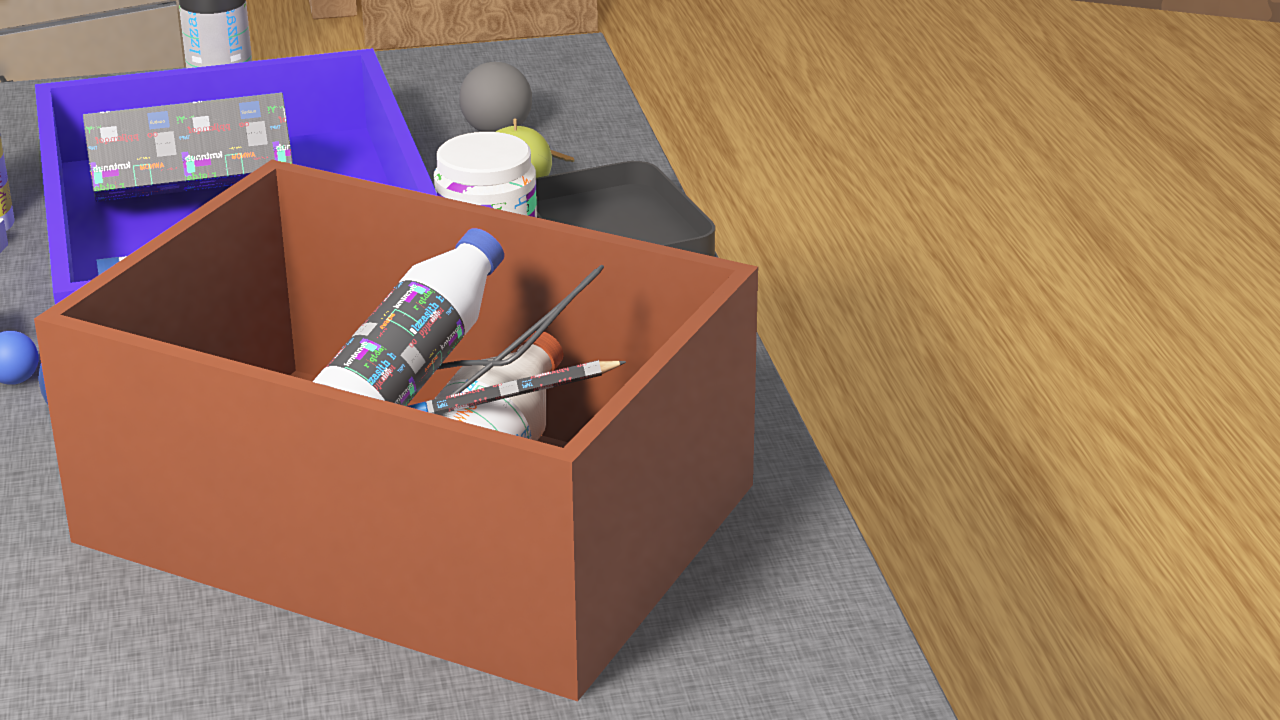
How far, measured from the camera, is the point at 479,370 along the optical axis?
4.677ft

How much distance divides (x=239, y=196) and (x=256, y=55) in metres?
2.76

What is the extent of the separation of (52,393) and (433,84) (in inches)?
31.34

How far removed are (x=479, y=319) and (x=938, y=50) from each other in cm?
281.2

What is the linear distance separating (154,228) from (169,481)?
0.51 meters

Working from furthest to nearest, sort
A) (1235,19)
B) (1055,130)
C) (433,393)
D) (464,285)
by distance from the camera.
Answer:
(1235,19) → (1055,130) → (433,393) → (464,285)

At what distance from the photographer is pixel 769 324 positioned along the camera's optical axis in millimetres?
3289

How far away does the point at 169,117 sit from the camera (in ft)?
5.96

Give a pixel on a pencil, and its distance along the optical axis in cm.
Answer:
[517, 387], 138.4 cm

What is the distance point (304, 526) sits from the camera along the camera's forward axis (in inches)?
53.15

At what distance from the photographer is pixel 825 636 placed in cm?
136.7

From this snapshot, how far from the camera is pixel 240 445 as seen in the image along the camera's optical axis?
1342 mm

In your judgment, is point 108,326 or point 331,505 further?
point 108,326

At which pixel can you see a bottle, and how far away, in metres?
(417,323), 1.375 metres

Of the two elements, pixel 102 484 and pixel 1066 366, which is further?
pixel 1066 366

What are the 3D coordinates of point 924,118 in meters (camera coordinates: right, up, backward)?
(0.510, 0.433, -3.935)

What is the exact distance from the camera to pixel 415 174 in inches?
69.76

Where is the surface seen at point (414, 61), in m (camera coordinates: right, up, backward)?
(-0.223, 0.295, -2.170)

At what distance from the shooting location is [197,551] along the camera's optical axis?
1406 millimetres
